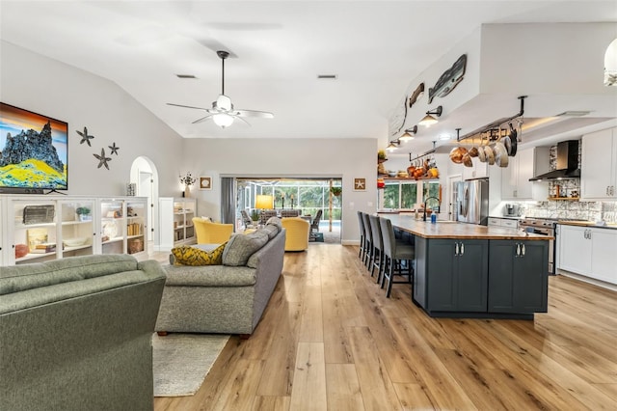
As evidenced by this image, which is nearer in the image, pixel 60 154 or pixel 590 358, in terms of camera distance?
pixel 590 358

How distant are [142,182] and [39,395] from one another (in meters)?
7.13

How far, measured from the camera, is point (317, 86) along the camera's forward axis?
5.01m

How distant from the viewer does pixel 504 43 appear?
9.25ft

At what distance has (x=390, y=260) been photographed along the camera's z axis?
3.63 m

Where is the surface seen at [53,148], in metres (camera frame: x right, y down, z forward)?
(-3.67, -0.83, 4.18)

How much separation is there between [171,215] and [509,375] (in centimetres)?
684

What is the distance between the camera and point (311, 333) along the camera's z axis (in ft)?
8.68

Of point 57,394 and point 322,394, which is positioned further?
point 322,394

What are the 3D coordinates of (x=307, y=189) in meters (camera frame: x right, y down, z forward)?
(-0.07, -0.74, 13.40)

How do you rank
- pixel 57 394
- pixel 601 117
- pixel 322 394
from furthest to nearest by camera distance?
1. pixel 601 117
2. pixel 322 394
3. pixel 57 394

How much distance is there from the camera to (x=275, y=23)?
3.01 metres

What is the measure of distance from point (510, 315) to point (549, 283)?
209 cm

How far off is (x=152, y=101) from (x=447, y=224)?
613 cm

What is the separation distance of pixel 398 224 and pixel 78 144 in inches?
204

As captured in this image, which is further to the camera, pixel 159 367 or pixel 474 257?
pixel 474 257

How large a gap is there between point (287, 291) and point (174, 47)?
343 cm

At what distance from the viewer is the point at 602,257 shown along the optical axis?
416 centimetres

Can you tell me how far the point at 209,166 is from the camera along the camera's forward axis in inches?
315

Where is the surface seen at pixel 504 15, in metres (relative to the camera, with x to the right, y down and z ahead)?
(1.83, -1.77, 2.71)

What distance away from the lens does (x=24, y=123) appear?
12.4ft

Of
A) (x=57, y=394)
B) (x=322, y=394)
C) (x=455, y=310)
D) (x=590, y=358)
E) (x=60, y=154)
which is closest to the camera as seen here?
(x=57, y=394)

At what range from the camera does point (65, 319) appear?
107 cm
